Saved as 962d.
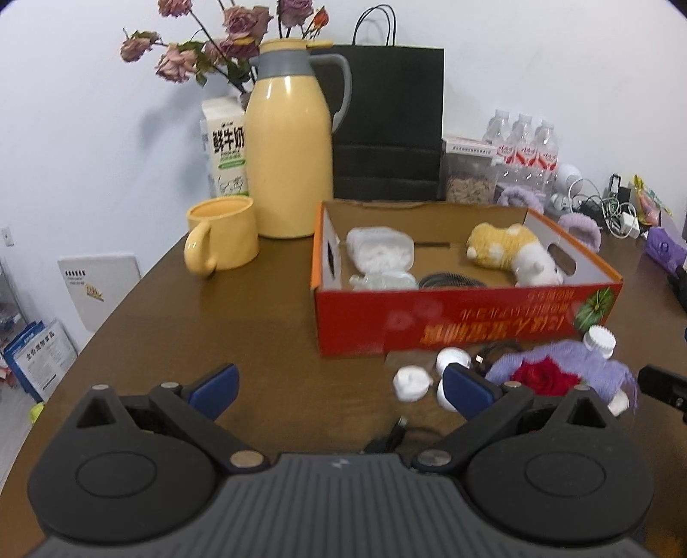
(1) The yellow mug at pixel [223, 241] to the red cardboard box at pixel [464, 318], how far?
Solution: 0.298 m.
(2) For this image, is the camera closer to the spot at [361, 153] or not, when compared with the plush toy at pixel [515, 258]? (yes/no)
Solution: No.
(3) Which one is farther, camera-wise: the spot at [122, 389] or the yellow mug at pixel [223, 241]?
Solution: The yellow mug at pixel [223, 241].
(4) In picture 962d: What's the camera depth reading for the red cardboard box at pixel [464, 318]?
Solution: 0.251 m.
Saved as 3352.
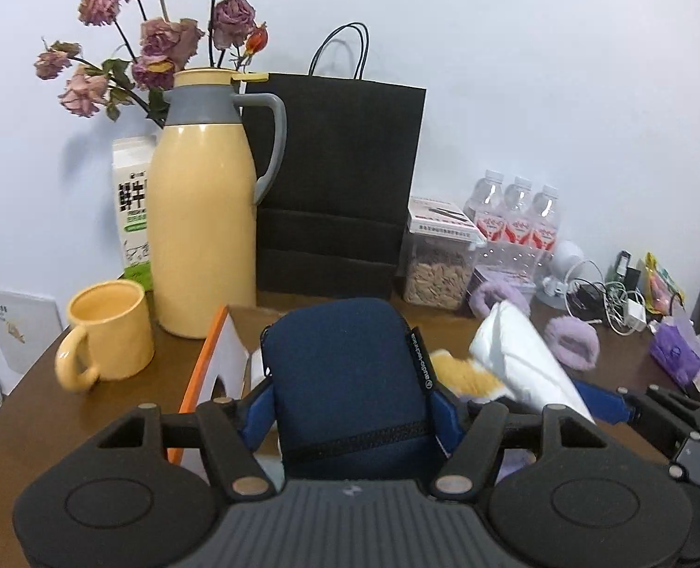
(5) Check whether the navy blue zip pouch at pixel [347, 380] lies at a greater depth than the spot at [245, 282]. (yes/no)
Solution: No.
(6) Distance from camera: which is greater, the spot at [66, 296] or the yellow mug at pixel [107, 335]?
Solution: The spot at [66, 296].
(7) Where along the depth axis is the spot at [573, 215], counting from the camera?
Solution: 0.606 m.
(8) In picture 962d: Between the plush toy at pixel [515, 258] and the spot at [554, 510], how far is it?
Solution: 0.381 m.
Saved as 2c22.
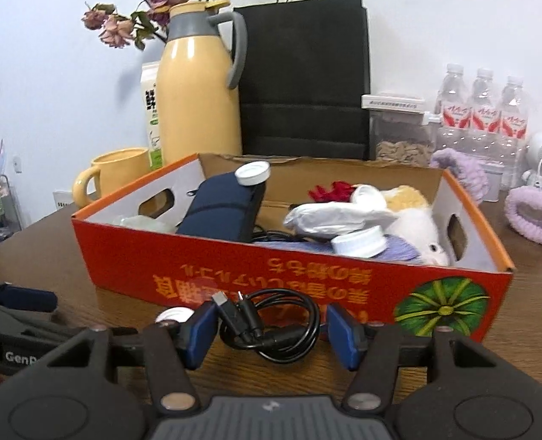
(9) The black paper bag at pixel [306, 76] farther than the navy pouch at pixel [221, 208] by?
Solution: 0.249 m.
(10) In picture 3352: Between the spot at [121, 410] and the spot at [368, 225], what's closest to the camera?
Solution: The spot at [121, 410].
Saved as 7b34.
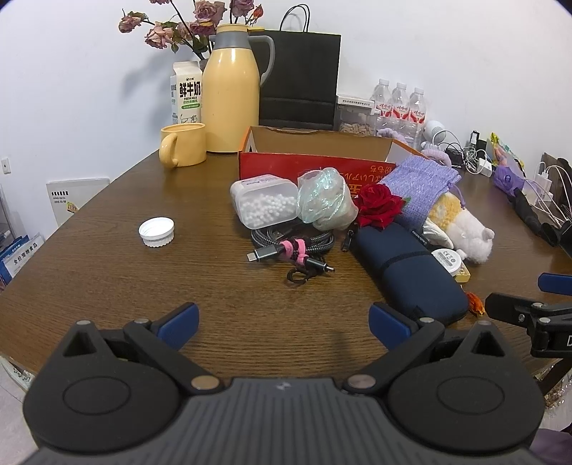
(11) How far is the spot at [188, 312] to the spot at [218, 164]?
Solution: 0.437 m.
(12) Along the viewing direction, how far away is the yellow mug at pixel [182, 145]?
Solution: 0.471 m.
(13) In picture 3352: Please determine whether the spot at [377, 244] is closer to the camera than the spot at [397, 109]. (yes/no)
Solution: No.
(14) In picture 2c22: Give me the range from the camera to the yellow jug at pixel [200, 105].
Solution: 0.449 m.
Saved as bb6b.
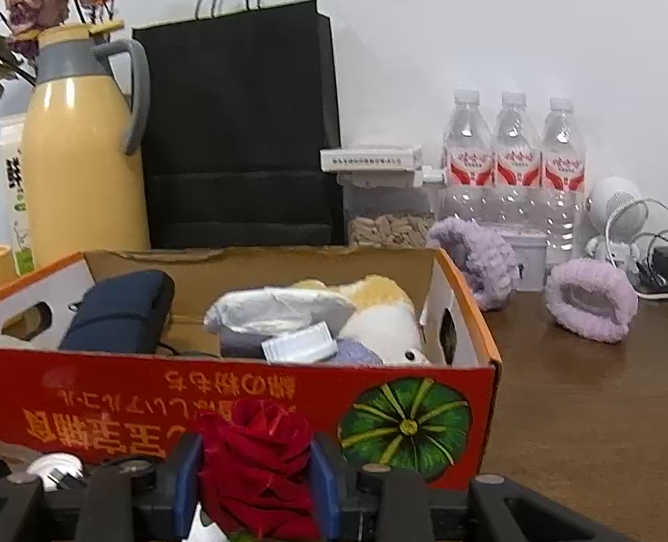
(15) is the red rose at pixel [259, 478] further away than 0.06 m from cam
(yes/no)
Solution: Yes.
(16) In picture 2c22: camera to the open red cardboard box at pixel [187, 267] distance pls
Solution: 0.204 m.
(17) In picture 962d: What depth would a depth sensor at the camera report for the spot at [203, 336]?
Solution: 0.299 m.
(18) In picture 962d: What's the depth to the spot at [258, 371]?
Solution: 0.261 m.
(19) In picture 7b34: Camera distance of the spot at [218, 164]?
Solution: 0.511 m.
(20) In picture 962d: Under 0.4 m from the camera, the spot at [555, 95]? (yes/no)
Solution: No.
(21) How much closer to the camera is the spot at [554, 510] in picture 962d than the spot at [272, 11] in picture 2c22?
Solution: 0.451 m.
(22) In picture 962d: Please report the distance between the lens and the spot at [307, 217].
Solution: 0.479 m.
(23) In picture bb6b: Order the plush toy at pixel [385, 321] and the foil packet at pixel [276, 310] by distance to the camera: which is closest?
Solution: The foil packet.
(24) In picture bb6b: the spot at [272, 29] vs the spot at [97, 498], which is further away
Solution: The spot at [272, 29].
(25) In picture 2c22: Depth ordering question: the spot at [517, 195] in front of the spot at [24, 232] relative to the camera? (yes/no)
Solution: Yes.
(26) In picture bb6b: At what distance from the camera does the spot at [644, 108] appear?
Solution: 0.601 m.
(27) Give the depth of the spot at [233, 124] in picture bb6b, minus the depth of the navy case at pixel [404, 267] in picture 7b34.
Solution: 0.372 m.
